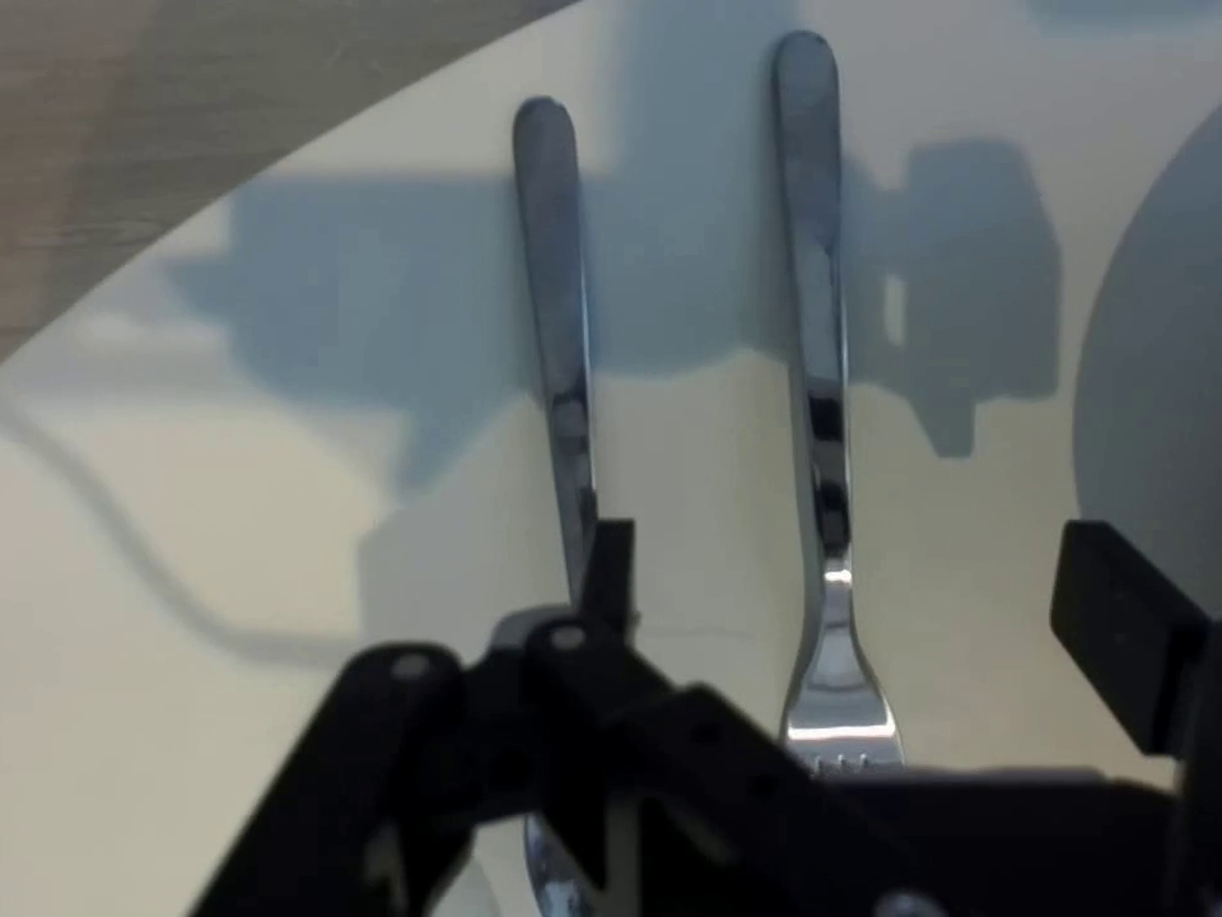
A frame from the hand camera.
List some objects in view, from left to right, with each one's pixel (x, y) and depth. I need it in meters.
- silver metal fork: [544, 139], 0.199 m
- silver metal fork: [838, 717], 0.218 m

